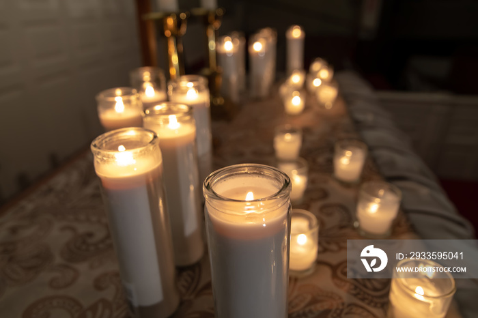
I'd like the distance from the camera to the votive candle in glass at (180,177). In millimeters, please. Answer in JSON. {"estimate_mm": 453}
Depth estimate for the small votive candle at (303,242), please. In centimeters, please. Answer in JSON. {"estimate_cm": 46.1}
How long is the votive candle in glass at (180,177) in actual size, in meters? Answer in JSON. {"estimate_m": 0.177}
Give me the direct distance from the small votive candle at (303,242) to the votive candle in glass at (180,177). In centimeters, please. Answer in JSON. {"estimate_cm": 15.1}
